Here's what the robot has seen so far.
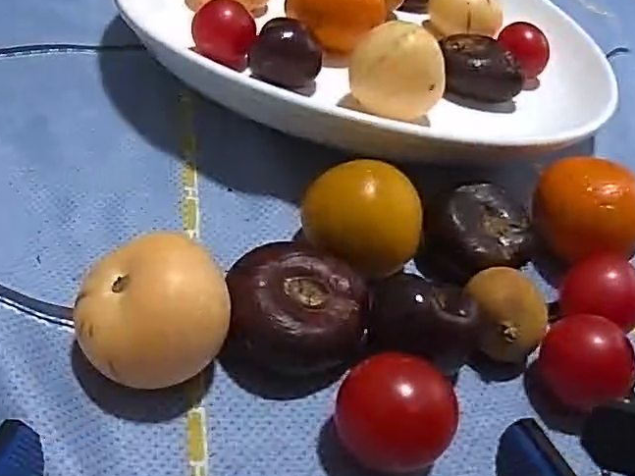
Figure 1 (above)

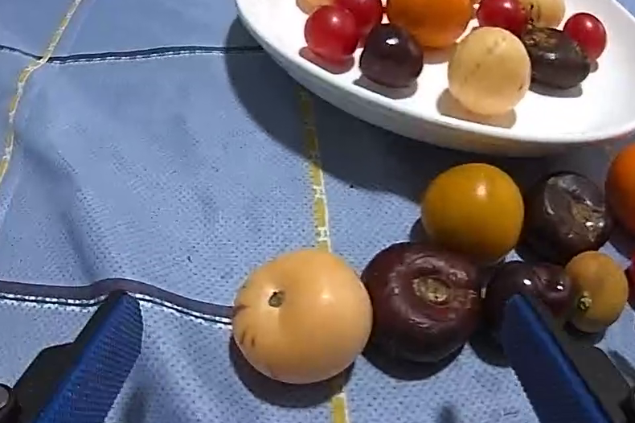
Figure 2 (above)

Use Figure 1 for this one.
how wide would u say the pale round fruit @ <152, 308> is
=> roughly 41 mm
